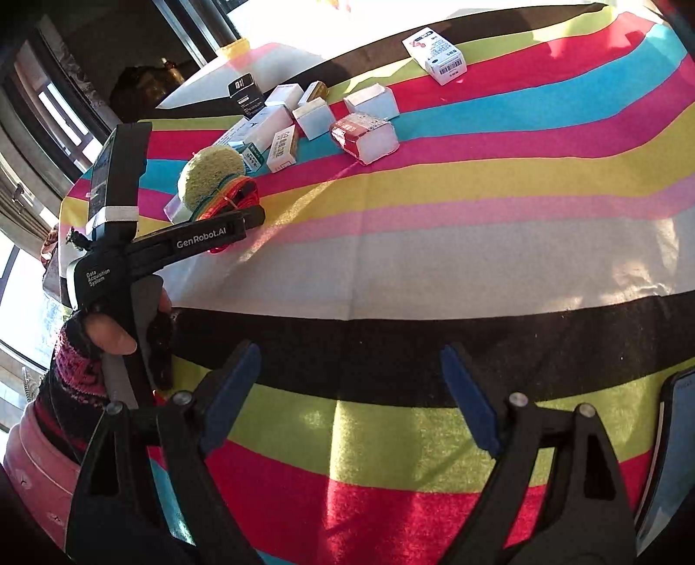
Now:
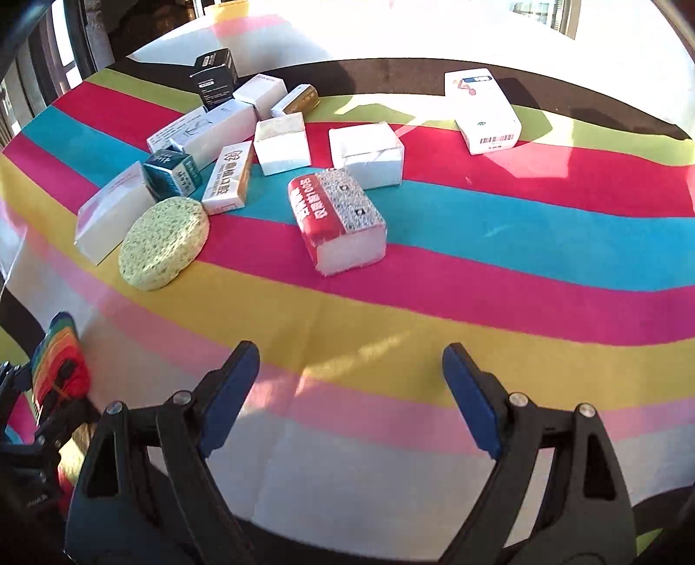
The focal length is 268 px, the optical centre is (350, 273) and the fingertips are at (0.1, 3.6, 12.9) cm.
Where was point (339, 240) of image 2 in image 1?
[367, 135]
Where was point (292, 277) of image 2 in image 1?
[347, 173]
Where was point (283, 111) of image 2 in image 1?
[307, 101]
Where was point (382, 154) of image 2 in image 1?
[380, 96]
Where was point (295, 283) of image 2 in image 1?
[349, 175]
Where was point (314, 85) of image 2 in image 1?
[321, 80]
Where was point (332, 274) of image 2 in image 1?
[371, 162]
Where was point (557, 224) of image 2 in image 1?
[514, 102]
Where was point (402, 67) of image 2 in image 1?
[374, 48]
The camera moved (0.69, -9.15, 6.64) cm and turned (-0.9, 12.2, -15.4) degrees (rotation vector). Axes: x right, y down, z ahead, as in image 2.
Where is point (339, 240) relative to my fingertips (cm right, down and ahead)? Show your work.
Same point in image 1: (367, 135)
Lens distortion: too large to triangulate
Depth by eye ≈ 12.4 cm
Right of the camera = (x - centre x) · depth / focal length = (339 - 350) · 12.4 / 268 = -0.5 cm
Down from the camera = (y - centre y) · depth / focal length = (240 - 273) · 12.4 / 268 = -1.5 cm
From the fingertips = (right, down, depth) - fingertips = (-0.5, -1.5, 12.4) - (0.1, 3.6, 12.9) = (-0.6, -5.1, -0.5) cm
Would the fingertips close on that exact spot? no
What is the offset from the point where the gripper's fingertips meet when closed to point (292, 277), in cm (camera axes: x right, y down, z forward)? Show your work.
Same point in image 1: (347, 173)
Lens distortion: small
Corrected for the turn = (347, 173) rotated by (0.9, -12.2, 15.4) degrees = (318, 162)
Parallax in y = 162 - 277 = -115 px
Pixels from centre = 162 - 273 = -111 px
Depth = (focal length · move down - pixels from centre · move ahead) / parallax = (268 · (-9.15) - (-111) · 6.64) / (-115) = (-2452.2 - (-737.04)) / (-115) = -1715.16 / (-115) = 14.9 cm
Right of the camera = (x - centre x) · depth / focal length = (292 - 350) · 14.9 / 268 = -3.2 cm
Down from the camera = (y - centre y) · depth / focal length = (277 - 273) · 14.9 / 268 = 0.2 cm
From the fingertips = (right, down, depth) - fingertips = (-3.2, 0.2, 14.9) - (0.1, 3.6, 12.9) = (-3.3, -3.4, 2.0) cm
Would the fingertips close on that exact spot? no
